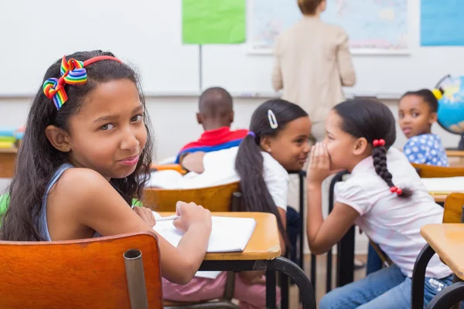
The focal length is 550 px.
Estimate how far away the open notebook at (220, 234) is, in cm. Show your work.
Opposite edges: (153, 229), (254, 229)
Actual span ≈ 22.3 cm
Span in the image = 254 - 153 = 101 px
Distance from the camera = focal length · actual span / span in the image = 550 · 22.3 / 101 = 121.4 cm
